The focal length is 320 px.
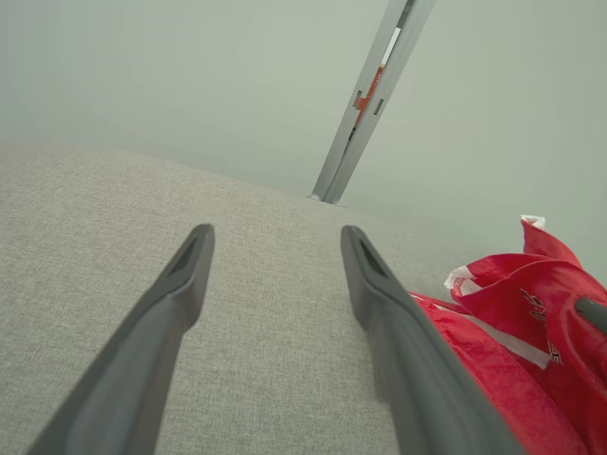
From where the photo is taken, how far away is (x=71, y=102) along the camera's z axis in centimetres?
62.8

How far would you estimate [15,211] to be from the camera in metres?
0.25

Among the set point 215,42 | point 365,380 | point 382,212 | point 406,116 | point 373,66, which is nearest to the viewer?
point 365,380

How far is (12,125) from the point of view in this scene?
64.1 centimetres

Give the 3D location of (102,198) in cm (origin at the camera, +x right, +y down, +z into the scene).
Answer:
(-20.7, -3.0, 30.2)

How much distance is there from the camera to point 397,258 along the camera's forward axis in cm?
39.8

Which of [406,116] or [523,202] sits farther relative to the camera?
[523,202]

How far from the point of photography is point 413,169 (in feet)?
2.57

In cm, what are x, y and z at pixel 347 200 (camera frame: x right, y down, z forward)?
(11.2, -7.1, 81.7)

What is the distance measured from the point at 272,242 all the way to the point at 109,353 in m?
0.28

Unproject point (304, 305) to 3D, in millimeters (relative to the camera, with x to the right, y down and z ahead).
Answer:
(1, 67, 277)

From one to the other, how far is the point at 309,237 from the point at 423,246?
0.604ft

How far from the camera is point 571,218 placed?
0.89 meters

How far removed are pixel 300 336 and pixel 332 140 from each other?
56.2cm

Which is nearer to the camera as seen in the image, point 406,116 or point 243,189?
point 243,189

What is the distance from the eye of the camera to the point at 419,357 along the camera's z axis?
69 mm

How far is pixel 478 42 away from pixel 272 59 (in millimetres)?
412

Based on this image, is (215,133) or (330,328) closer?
(330,328)

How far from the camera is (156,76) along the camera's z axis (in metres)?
0.62

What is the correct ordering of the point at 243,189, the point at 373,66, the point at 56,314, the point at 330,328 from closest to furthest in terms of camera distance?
the point at 56,314, the point at 330,328, the point at 243,189, the point at 373,66

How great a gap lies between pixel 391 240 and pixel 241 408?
30.7 cm

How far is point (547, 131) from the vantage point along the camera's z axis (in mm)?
753

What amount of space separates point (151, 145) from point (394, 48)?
1.860 ft
